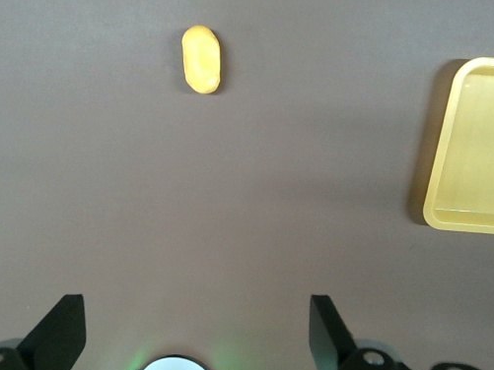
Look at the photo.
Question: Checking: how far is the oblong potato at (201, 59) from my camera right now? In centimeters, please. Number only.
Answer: 52.3

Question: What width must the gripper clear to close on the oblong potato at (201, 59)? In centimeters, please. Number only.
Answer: 5.4

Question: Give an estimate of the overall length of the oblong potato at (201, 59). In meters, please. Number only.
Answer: 0.093

